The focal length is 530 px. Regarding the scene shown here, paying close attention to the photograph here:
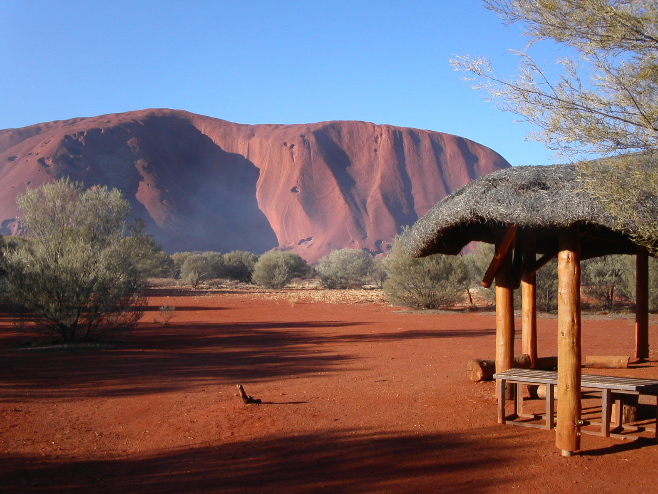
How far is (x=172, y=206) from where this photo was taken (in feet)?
253

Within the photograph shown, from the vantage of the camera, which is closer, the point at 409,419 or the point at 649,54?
the point at 649,54

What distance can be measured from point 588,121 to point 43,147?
87.0 m

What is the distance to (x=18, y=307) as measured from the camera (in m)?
12.6

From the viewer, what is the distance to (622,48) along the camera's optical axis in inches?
197

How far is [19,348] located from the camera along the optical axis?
12088mm

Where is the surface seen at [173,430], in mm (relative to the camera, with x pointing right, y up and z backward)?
(-1672, -1971, -5757)

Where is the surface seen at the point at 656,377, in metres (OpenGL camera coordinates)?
(5.07, -2.02, -8.24)

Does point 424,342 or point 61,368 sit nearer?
point 61,368

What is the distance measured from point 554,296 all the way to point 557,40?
1836 centimetres

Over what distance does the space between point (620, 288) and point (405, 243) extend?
62.3 ft

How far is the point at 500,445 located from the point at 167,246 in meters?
69.6

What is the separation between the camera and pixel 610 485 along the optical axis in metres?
4.14

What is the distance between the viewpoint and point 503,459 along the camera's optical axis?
15.5 ft

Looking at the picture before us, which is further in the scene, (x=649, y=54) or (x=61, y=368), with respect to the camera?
(x=61, y=368)

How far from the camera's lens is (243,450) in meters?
5.01

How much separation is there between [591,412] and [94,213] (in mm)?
17477

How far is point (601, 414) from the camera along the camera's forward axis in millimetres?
6375

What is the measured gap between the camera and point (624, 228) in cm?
441

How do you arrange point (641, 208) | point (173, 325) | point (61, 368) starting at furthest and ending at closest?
point (173, 325)
point (61, 368)
point (641, 208)

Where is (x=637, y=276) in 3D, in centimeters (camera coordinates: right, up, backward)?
(581, -55, -1004)

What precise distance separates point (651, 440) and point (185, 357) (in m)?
8.78

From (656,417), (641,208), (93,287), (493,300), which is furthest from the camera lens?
(493,300)
